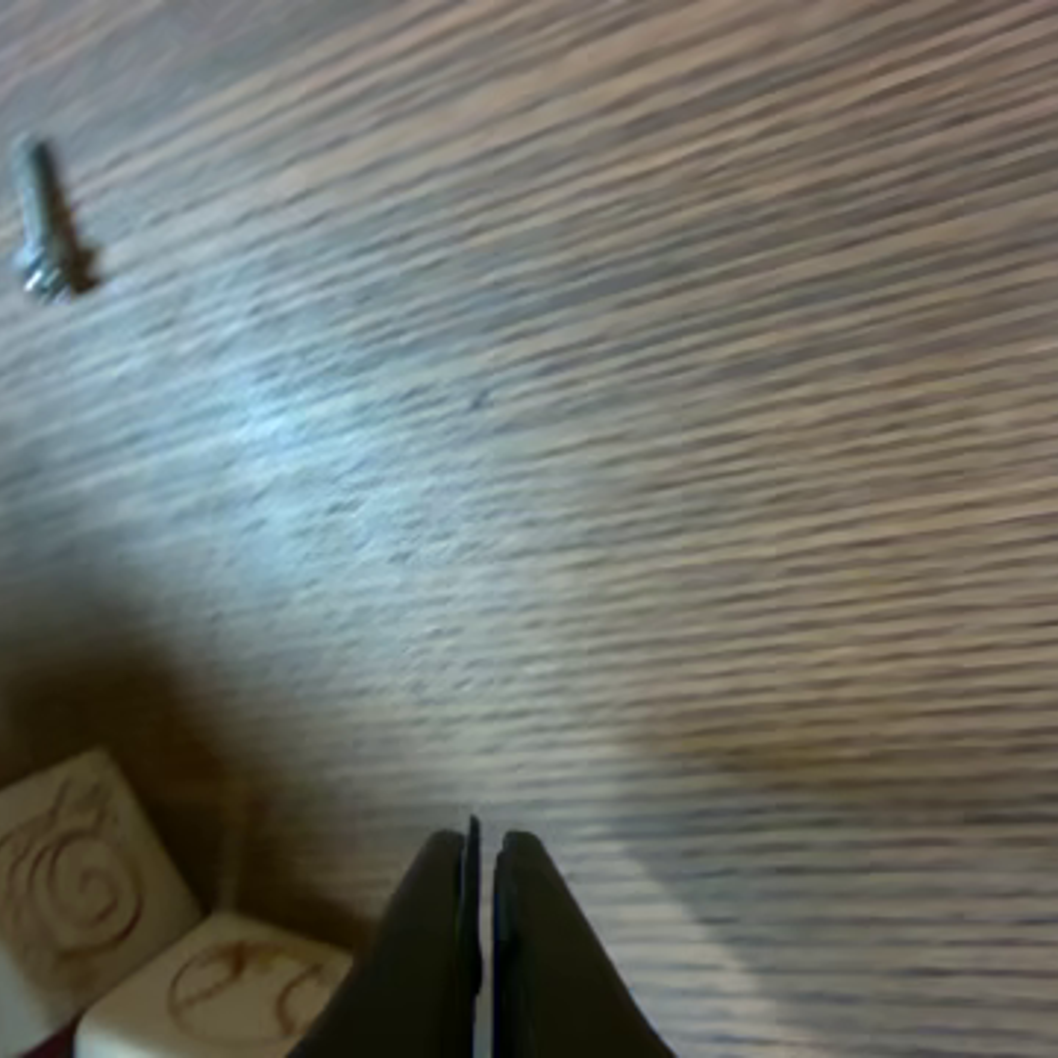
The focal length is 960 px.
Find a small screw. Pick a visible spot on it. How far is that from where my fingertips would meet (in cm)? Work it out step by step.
Where the fingertips would meet: at (482, 877), depth ≈ 9.5 cm
Small screw: at (48, 236), depth ≈ 13.4 cm
Forward = object depth - fingertip depth = 13.4 - 9.5 = 3.9 cm
Right of the fingertips ≈ -6.1 cm
Down from the fingertips ≈ -7.6 cm
Total distance = sqrt(forward^2 + right^2 + down^2) = sqrt(3.9^2 + (-6.1)^2 + (-7.6)^2) = 10.5 cm
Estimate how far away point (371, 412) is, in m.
0.119
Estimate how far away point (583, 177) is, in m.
0.104
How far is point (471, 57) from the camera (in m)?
0.107
